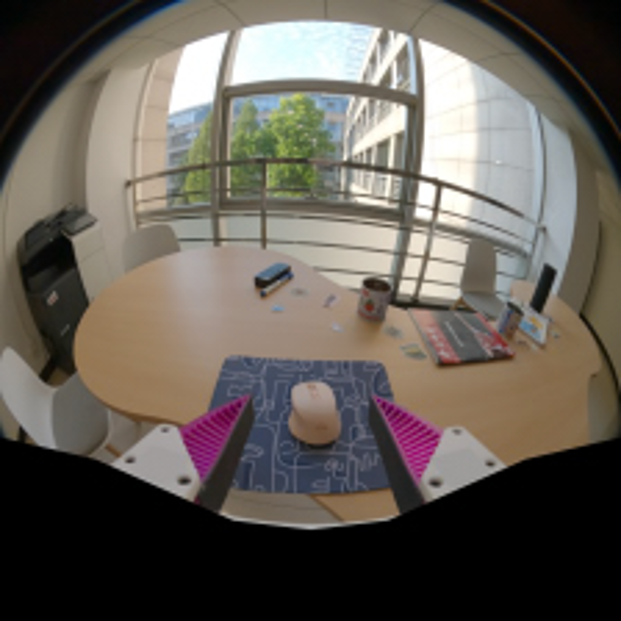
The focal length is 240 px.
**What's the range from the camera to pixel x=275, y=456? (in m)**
Roughly 0.284 meters from the viewpoint.

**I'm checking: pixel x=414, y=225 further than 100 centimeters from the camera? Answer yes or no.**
yes

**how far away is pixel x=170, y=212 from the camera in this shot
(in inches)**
About 70.5 inches from the camera.

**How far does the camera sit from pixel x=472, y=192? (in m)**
Somewhere near 1.430 meters.

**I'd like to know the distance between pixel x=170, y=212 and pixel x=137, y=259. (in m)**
roughly 0.992 meters

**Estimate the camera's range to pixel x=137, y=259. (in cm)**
Roughly 106.4 centimeters from the viewpoint.

